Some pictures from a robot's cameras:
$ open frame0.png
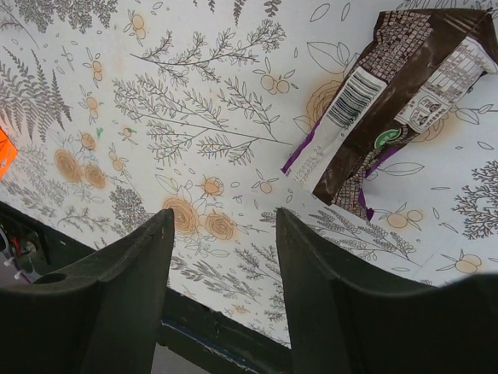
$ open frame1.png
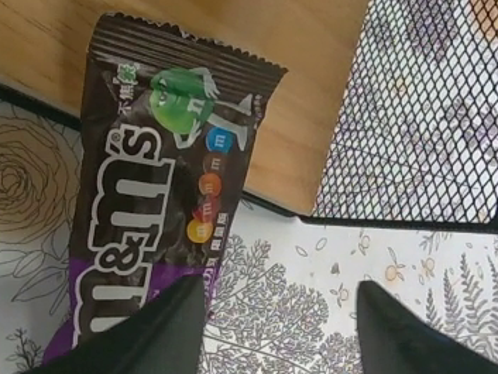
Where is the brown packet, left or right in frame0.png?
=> right
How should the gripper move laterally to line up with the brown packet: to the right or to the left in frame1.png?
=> left
